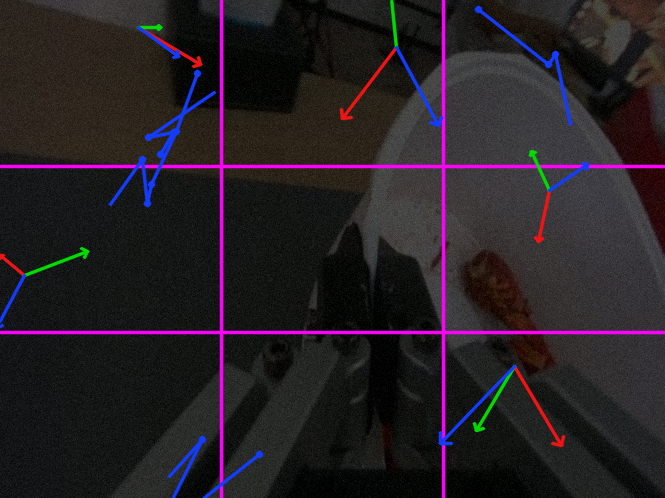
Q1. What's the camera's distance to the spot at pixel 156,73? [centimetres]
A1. Estimated at 55.4cm.

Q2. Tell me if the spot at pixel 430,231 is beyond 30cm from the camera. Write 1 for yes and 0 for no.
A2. 0

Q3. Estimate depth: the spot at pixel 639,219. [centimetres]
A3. About 19.9cm from the camera.

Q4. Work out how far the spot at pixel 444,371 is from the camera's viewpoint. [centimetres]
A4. 8.5cm, roughly.

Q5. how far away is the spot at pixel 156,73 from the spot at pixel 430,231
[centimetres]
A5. Around 52.9cm.

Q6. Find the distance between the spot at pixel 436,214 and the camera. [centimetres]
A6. It's 23.0cm away.

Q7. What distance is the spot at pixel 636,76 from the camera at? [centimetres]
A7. 124.9cm.

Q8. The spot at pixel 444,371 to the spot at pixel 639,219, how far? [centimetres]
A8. ~19.8cm

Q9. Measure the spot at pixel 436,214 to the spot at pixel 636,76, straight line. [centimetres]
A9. Around 155.9cm.

